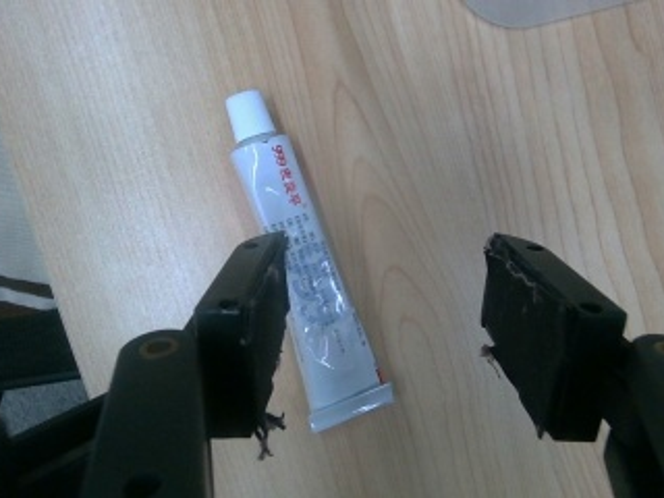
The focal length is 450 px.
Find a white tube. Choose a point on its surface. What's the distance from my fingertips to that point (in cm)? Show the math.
Where the fingertips would meet: at (377, 275), depth: about 11.2 cm
White tube: at (347, 389), depth: about 17.2 cm
Forward = object depth - fingertip depth = 17.2 - 11.2 = 6.0 cm
Right of the fingertips: about -0.7 cm
Down from the fingertips: about 4.7 cm
Total distance = sqrt(forward^2 + right^2 + down^2) = sqrt(6.0^2 + (-0.7)^2 + 4.7^2) = 7.7 cm
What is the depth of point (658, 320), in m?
0.197
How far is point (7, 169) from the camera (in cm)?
20.4
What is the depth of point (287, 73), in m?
0.175
